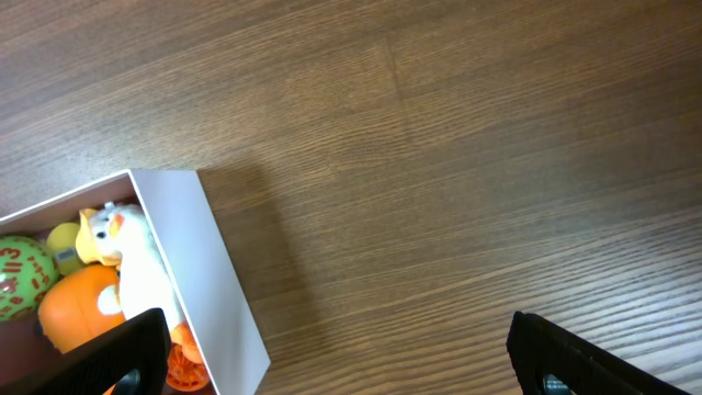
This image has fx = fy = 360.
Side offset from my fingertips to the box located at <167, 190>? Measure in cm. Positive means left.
+13.6
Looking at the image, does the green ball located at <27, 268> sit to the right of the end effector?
no
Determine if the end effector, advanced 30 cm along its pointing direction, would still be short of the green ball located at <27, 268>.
no
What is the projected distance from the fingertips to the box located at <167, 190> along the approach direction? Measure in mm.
169
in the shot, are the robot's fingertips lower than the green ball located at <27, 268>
yes
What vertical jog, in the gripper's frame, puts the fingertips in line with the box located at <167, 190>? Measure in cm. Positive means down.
+3.5
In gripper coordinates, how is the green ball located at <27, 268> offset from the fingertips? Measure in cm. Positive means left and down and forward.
+24.3, +8.9, +14.7
